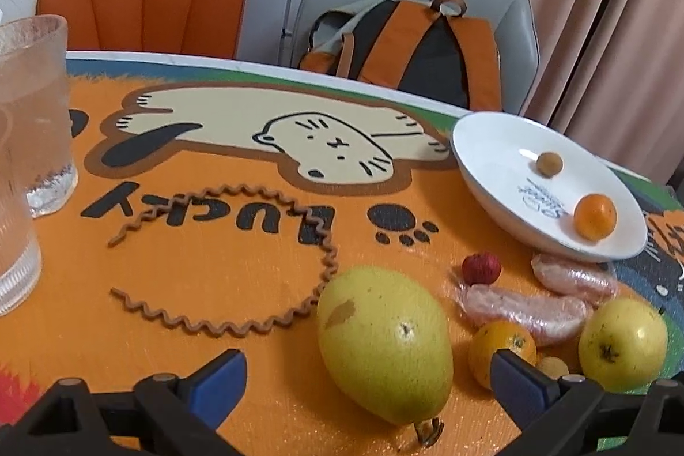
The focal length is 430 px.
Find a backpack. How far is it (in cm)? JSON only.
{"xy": [408, 41], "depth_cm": 67.8}
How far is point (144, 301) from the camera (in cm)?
21.5
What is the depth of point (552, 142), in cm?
42.7
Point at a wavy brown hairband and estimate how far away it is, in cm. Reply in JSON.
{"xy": [238, 330], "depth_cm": 22.1}
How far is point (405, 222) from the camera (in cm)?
32.2
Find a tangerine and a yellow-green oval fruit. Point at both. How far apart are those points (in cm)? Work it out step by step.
Tangerine: pixel (492, 338), depth: about 22.3 cm
Yellow-green oval fruit: pixel (386, 340), depth: about 17.9 cm
Difference in the image plane: about 6.0 cm
Depth difference = 22.3 - 17.9 = 4.4 cm
Distance = sqrt(difference in the image plane^2 + depth difference^2) = sqrt(6.0^2 + 4.4^2) = 7.4 cm
